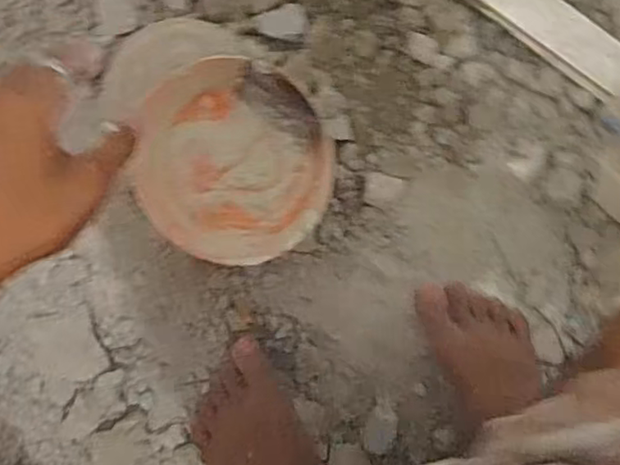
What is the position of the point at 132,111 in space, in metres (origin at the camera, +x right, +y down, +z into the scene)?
(-0.154, -0.108, 0.581)

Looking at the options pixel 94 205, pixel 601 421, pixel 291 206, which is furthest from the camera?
pixel 291 206

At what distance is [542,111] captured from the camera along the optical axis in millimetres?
605

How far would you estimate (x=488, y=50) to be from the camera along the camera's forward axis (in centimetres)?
59.8

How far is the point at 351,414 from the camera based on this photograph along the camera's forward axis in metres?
0.656

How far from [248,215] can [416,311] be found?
199 mm

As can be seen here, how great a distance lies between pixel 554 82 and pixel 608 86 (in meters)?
0.051

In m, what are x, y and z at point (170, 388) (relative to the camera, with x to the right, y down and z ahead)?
(-0.134, 0.153, 0.654)

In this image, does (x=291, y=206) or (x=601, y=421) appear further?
(x=291, y=206)

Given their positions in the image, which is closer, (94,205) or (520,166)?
(94,205)

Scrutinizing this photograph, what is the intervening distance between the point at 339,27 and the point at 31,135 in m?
0.338

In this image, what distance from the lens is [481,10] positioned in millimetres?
583

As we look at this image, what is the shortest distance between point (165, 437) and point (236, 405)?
2.98 inches

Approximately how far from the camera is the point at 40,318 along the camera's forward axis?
2.101 feet

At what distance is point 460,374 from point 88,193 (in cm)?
43.3

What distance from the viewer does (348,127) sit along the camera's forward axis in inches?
23.97

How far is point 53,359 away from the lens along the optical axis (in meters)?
0.647

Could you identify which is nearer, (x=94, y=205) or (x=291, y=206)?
(x=94, y=205)

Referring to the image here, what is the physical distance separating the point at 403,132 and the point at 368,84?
58 millimetres

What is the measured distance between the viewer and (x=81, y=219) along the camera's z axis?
0.350 metres

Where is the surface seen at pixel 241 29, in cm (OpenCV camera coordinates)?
(-6.2, -19.0, 59.6)

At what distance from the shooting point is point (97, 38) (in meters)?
0.607

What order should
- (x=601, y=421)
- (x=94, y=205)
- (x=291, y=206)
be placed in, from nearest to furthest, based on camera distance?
(x=601, y=421)
(x=94, y=205)
(x=291, y=206)
